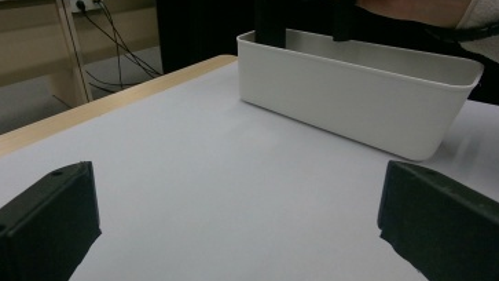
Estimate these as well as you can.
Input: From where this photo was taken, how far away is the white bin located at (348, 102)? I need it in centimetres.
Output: 34.7 cm.
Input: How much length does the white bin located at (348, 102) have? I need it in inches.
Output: 10.1 in.
